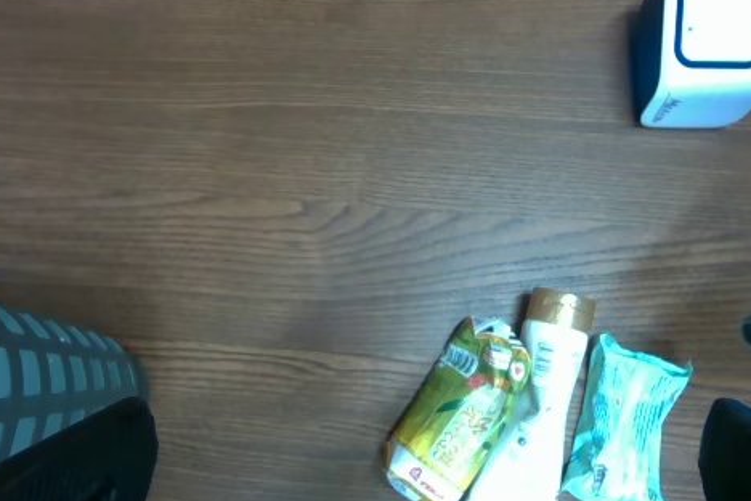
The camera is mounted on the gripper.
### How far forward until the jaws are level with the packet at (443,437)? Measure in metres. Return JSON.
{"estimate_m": 0.194}

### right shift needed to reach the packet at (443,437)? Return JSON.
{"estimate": true}

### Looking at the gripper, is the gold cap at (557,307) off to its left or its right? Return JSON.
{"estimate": "right"}

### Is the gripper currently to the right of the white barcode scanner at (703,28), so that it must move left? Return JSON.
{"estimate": false}

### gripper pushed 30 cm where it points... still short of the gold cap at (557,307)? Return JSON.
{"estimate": false}

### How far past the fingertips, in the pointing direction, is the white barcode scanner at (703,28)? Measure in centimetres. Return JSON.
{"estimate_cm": 36.2}

